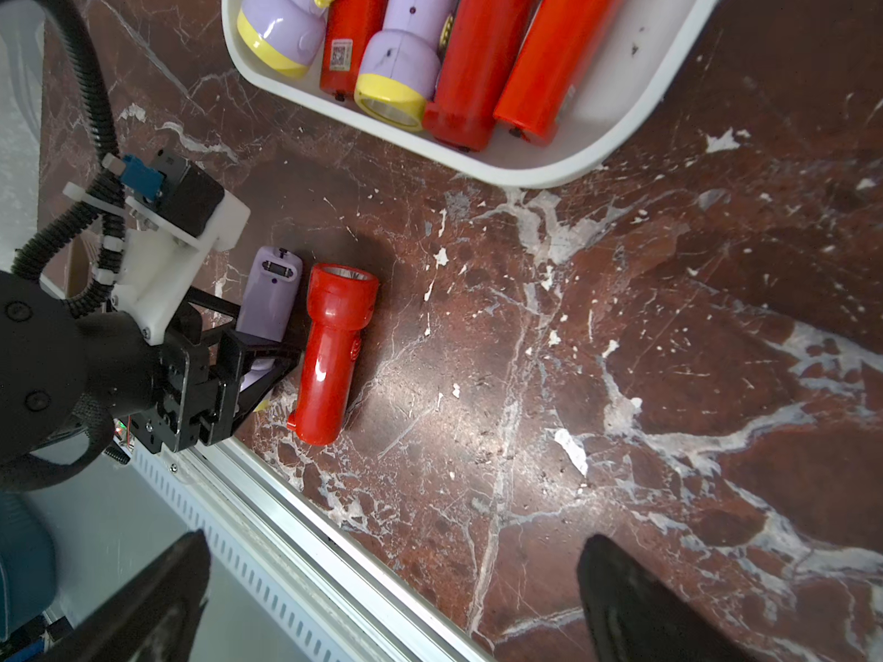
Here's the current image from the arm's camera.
1. Would the gripper have to move left or right to meet the red flashlight at (341, 295)?
left
2. Robot, how far up or down in your own frame do you need to shift to line up with the lilac flashlight at (400, 61), in cm?
up 11.9
3. How far ahead of the fingertips is the lilac flashlight at (400, 61), measured along the gripper's pointing direction, in cm? Just the number.
17.0
4. For alignment with the lilac flashlight at (400, 61), what lateral step should the arm take, in cm?
right 0.4
5. Quick one: in the hand's frame, is the red flashlight at (341, 295) up or down from the tool line, and how far, in cm?
up 0.3
